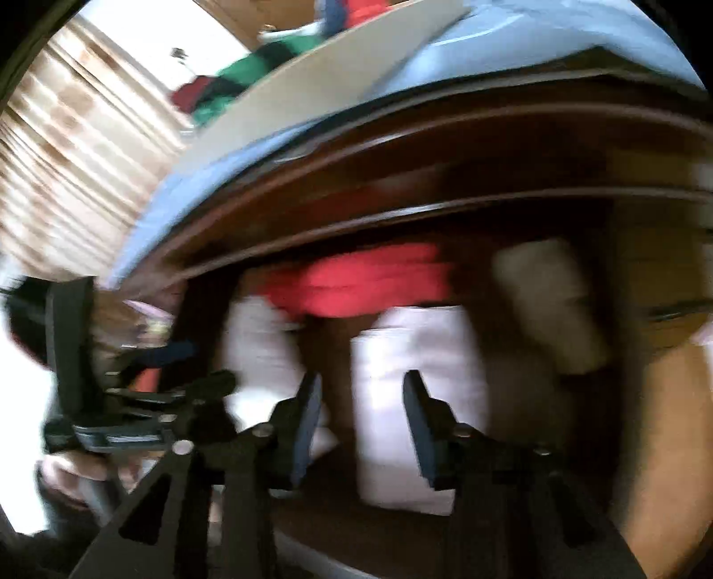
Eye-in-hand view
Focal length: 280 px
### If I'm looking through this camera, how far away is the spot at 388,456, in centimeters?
It's about 16.0 cm away.

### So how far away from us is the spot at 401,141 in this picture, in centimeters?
It's 7.6 cm away.

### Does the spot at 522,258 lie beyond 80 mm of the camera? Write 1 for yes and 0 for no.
1

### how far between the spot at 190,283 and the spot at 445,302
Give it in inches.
They're about 11.0 in apart.

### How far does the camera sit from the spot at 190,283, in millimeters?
About 279 mm.

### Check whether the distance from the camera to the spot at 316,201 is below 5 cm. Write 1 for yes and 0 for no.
0

